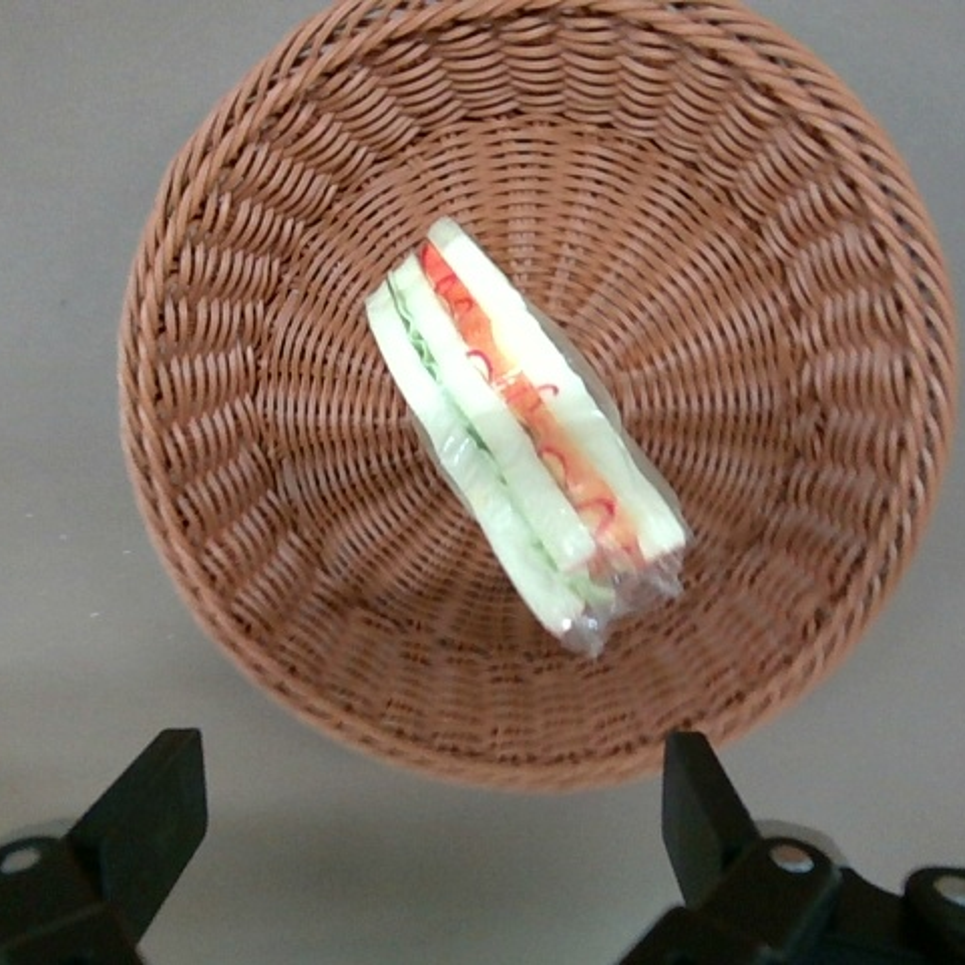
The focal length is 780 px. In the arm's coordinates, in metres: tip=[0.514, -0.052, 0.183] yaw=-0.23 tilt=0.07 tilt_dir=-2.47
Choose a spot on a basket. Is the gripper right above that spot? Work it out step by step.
Basket: at (678, 181)
Going straight down, the gripper lands at: (484, 530)
Gap right in the picture ≈ 0.074 m
Gap up in the picture ≈ 0.135 m
Picture right, in the arm's axes = (cos(yaw), sin(yaw)) = (cos(-0.23), sin(-0.23)) = (0.974, -0.228)
Picture up, in the arm's axes = (-sin(yaw), cos(yaw)) = (0.228, 0.974)
Move = gap right × picture right + gap up × picture up = 0.074 × (0.974, -0.228) + 0.135 × (0.228, 0.974) = (0.103, 0.115) m
Goal = tip + move = (0.514, -0.052) + (0.103, 0.115) = (0.617, 0.063) m
Length of the move = √(0.103² + 0.115²) = 0.154 m
Lined up (within 0.02 m)? 0.154 ≥ 0.02, so no
